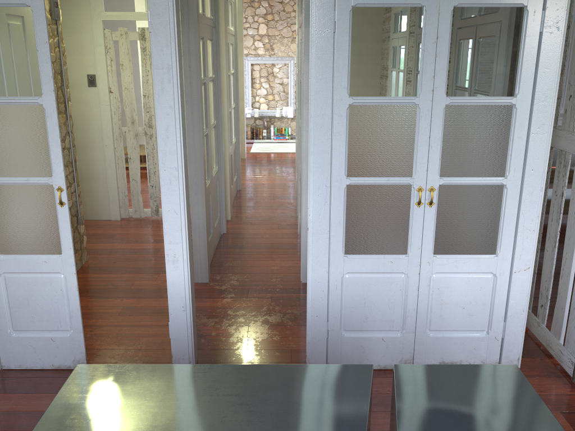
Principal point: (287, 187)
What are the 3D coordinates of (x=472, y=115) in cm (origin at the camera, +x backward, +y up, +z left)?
(-261, 38, -97)

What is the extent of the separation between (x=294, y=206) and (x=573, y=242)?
12.2ft

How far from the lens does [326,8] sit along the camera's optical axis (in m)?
2.45

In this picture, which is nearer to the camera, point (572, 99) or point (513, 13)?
point (513, 13)

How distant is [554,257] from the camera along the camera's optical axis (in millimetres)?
3080

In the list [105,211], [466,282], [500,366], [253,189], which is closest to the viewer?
[500,366]

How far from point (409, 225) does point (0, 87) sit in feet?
7.52

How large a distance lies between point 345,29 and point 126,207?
4.01 metres

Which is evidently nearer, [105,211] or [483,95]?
[483,95]

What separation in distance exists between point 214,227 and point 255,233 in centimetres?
63

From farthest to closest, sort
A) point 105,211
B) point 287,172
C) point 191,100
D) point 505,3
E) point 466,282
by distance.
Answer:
1. point 287,172
2. point 105,211
3. point 191,100
4. point 466,282
5. point 505,3

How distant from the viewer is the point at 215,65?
4.79m

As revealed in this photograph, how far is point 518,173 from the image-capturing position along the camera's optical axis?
267 cm

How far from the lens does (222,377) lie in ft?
6.09

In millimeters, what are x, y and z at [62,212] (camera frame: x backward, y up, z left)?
(-2732, -139, 1236)

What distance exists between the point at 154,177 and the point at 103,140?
0.68 meters

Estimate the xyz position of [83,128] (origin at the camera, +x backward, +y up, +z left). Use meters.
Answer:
(-5.45, 0.65, 2.24)

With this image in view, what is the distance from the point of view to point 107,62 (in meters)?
5.30

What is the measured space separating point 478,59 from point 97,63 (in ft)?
13.4

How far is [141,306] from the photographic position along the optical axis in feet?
12.3

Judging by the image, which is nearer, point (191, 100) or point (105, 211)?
point (191, 100)

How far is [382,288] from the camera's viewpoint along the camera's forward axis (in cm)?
286

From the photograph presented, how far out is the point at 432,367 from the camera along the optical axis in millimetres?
1919
